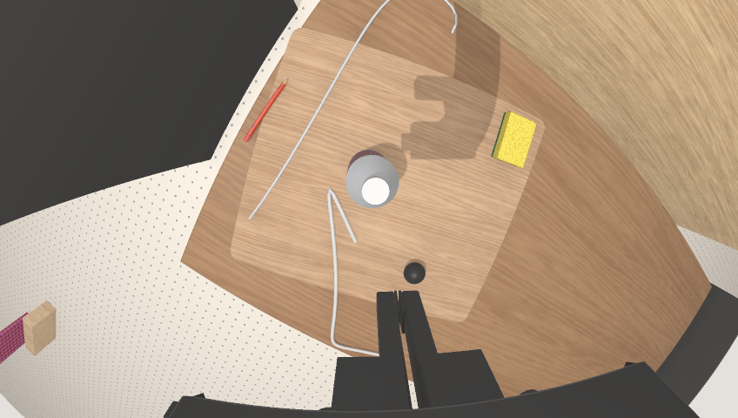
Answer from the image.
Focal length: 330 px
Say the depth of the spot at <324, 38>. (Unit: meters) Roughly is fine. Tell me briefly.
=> The scene depth at the spot at <324, 38> is 0.49 m.
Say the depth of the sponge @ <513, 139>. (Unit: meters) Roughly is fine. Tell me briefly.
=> The scene depth at the sponge @ <513, 139> is 0.52 m.
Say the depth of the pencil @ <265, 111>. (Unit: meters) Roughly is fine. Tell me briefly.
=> The scene depth at the pencil @ <265, 111> is 0.51 m.
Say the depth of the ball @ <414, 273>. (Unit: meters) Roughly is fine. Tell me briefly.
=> The scene depth at the ball @ <414, 273> is 0.56 m.
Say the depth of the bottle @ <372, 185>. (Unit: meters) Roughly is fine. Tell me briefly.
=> The scene depth at the bottle @ <372, 185> is 0.36 m.
